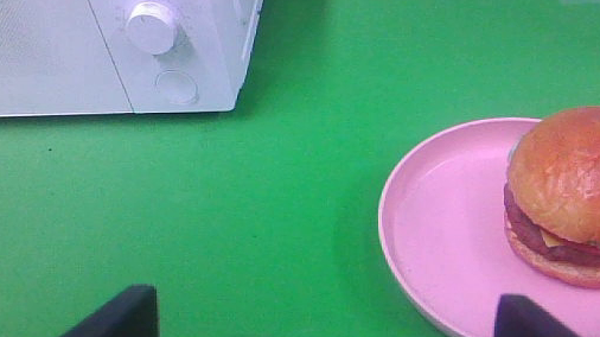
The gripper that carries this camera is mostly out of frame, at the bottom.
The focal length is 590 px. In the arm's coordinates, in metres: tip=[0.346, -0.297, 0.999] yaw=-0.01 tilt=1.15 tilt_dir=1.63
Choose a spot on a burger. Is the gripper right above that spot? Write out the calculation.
Burger: pixel (597, 191)
Spot straight below the gripper: below the image
Gap right in the image: about 0.130 m
Gap up in the image: about 0.161 m
Image right, in the arm's axes = (cos(yaw), sin(yaw)) = (cos(-0.01), sin(-0.01)) = (1.000, -0.010)
Image up, in the arm's axes = (-sin(yaw), cos(yaw)) = (0.010, 1.000)
Move = gap right * image right + gap up * image up = 0.130 * (1.000, -0.010) + 0.161 * (0.010, 1.000) = (0.132, 0.160) m
New position = tip + move = (0.346, -0.297) + (0.132, 0.160) = (0.478, -0.137) m
Distance to move = sqrt(0.132^2 + 0.160^2) = 0.207 m
Lined up (within 0.02 m)? 0.207 >= 0.02, so no
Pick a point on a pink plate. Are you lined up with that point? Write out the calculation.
Pink plate: pixel (448, 245)
Spot straight below the gripper: below the image
Gap right in the image: about 0.057 m
Gap up in the image: about 0.197 m
Image right, in the arm's axes = (cos(yaw), sin(yaw)) = (cos(-0.01), sin(-0.01)) = (1.000, -0.010)
Image up, in the arm's axes = (-sin(yaw), cos(yaw)) = (0.010, 1.000)
Move = gap right * image right + gap up * image up = 0.057 * (1.000, -0.010) + 0.197 * (0.010, 1.000) = (0.059, 0.196) m
New position = tip + move = (0.346, -0.297) + (0.059, 0.196) = (0.405, -0.101) m
Distance to move = sqrt(0.059^2 + 0.196^2) = 0.205 m
Lined up (within 0.02 m)? 0.205 >= 0.02, so no
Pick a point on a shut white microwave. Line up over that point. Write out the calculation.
Shut white microwave: pixel (23, 21)
Spot straight below the gripper: below the image
Gap right in the image: about -0.250 m
Gap up in the image: about 0.350 m
Image right, in the arm's axes = (cos(yaw), sin(yaw)) = (cos(-0.01), sin(-0.01)) = (1.000, -0.010)
Image up, in the arm's axes = (-sin(yaw), cos(yaw)) = (0.010, 1.000)
Move = gap right * image right + gap up * image up = -0.250 * (1.000, -0.010) + 0.350 * (0.010, 1.000) = (-0.246, 0.352) m
New position = tip + move = (0.346, -0.297) + (-0.246, 0.352) = (0.100, 0.055) m
Distance to move = sqrt((-0.246)^2 + 0.352^2) = 0.429 m
Already lined up (within 0.02 m)? 0.429 >= 0.02, so no
